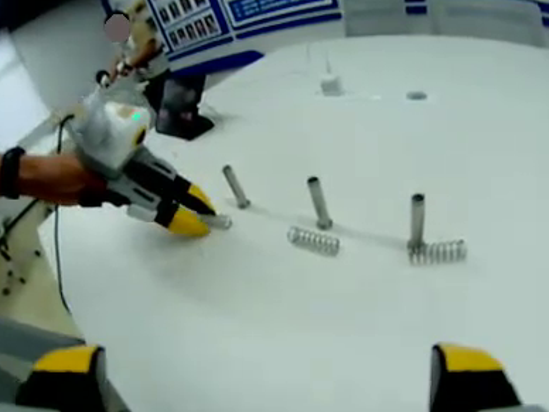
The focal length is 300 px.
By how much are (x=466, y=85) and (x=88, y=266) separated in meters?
0.729

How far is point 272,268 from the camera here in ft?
0.919

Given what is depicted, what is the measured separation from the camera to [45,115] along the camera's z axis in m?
3.162

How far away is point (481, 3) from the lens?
0.618m

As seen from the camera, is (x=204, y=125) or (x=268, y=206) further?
(x=204, y=125)

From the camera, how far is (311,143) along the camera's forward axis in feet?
1.433

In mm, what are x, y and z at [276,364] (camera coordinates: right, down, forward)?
(2, 120, 203)

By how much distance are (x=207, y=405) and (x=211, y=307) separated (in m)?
0.096

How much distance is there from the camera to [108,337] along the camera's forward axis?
267 mm

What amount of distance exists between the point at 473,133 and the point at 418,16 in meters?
1.918

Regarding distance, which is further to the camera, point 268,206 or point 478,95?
point 478,95

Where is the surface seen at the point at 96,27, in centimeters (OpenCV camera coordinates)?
(-270.8, -276.3, 336.0)

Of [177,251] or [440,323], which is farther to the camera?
[177,251]

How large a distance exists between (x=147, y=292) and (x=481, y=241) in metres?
0.347

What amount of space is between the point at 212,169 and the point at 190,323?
0.910ft

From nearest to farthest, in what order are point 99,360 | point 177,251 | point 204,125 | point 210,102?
point 99,360 → point 177,251 → point 204,125 → point 210,102

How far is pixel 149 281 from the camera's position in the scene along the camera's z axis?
1.039 ft

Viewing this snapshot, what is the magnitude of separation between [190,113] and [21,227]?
3975 millimetres

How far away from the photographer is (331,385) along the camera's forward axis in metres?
0.178

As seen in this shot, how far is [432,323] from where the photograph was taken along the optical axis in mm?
187

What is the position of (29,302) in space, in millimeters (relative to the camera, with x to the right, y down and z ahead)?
(-1914, 745, 1641)

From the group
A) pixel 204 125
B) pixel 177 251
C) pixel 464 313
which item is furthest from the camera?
pixel 204 125

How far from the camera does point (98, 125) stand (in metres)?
0.240
